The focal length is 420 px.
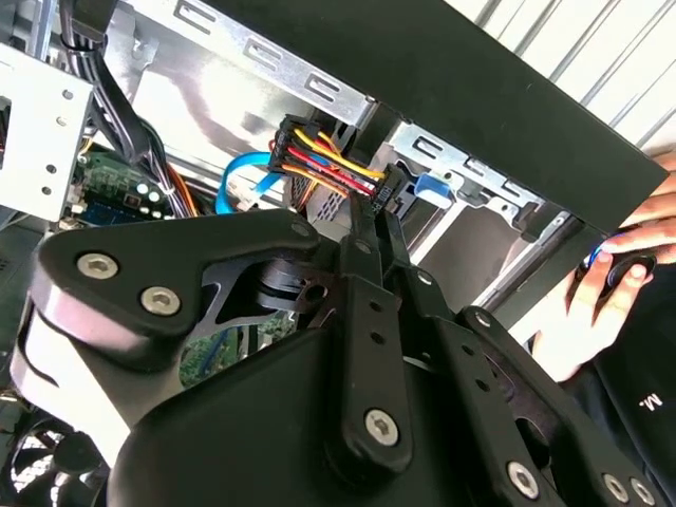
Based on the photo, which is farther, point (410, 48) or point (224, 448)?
point (410, 48)

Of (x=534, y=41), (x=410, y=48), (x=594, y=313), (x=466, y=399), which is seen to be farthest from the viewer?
(x=594, y=313)

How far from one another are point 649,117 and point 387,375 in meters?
0.404

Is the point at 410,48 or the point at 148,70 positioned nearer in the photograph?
the point at 410,48

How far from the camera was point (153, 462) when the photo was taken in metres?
0.054

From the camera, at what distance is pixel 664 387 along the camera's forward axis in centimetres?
50.4

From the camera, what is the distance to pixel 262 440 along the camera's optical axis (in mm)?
63

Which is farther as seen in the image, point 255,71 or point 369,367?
point 255,71

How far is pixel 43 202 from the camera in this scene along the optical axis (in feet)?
0.523

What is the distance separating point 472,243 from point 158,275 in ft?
0.738

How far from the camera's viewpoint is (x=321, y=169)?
0.168m

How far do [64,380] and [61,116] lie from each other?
0.110 meters

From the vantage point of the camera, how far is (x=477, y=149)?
159 millimetres

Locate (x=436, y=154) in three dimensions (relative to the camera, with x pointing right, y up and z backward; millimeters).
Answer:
(39, 37, -163)

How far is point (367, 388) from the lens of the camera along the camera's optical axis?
0.234 feet

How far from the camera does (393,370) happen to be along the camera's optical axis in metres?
0.079

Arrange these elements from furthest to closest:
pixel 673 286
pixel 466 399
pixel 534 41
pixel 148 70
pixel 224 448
pixel 673 286, pixel 534 41, pixel 148 70, pixel 466 399, pixel 224 448

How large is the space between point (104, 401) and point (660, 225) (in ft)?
1.470

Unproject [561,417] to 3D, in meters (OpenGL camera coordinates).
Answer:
(0.051, -0.038, -0.094)

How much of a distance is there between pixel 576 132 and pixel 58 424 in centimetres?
43.5

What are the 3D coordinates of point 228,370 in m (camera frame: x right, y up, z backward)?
(-0.019, -0.021, -0.073)

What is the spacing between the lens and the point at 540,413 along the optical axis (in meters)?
0.099

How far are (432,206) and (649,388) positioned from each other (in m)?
0.519
